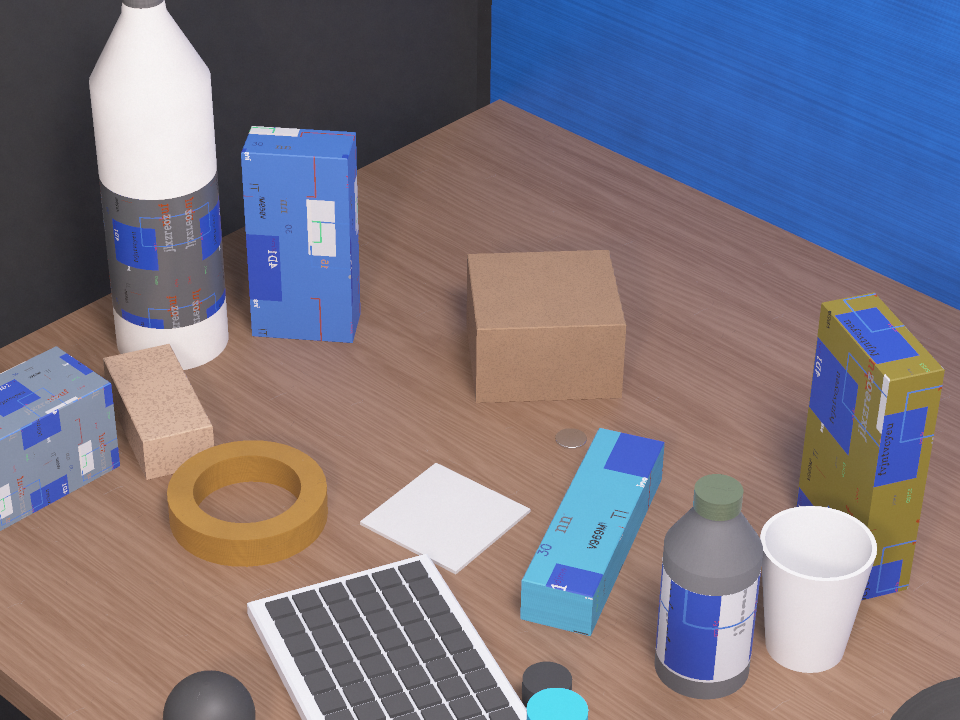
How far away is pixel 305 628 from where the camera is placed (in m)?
1.402

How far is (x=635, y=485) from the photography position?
4.901 ft

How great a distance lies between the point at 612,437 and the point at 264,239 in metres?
0.319

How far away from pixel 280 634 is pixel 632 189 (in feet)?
2.143

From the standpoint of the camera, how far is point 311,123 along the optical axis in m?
1.919

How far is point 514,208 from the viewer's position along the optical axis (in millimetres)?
1865

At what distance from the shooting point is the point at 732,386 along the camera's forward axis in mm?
1652

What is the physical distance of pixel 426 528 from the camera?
1504mm

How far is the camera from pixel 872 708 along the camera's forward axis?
136.8 cm

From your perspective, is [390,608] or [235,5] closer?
[390,608]

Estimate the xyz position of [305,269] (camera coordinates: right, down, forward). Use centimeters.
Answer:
(-13.5, -7.0, 165.8)

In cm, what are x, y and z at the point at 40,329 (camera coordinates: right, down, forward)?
(-35.1, -2.4, 170.5)

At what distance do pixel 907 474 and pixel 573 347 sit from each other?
1.011ft

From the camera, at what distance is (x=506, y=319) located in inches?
63.06

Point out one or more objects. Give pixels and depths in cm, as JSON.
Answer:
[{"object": "coin", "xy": [571, 438], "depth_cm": 159.3}, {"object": "box", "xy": [157, 409], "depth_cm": 156.0}]

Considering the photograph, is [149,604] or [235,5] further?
[235,5]

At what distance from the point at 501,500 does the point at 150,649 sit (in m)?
0.279

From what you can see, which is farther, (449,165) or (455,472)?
(449,165)
